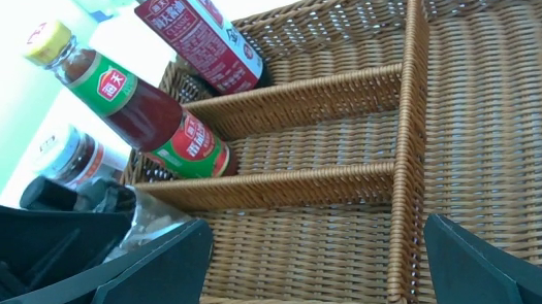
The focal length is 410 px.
What's the along-axis gap between the gripper tips and the wicker tray at x=540, y=160? (Unit: inches) -> 4.0 in
How far laterally do the gripper fingers have to travel to be aligned with the wicker tray at x=540, y=160? (Unit: inches) -> right 5.9 in
